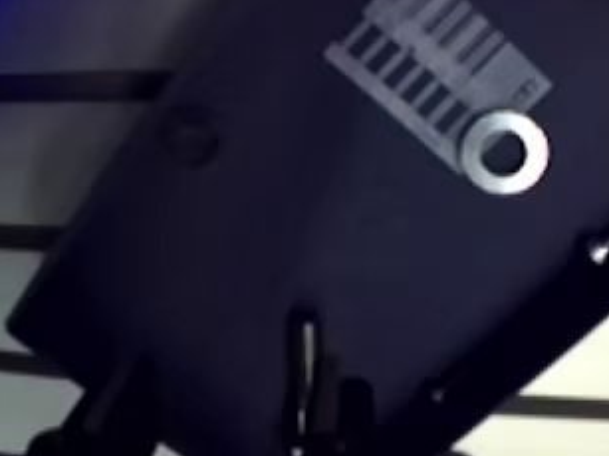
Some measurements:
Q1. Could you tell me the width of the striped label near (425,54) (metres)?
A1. 0.042 metres

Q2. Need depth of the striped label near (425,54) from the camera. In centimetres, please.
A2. 18.9 centimetres

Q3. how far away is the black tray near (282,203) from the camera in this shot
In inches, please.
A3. 8.4 inches

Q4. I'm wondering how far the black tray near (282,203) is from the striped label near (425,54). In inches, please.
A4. 2.3 inches

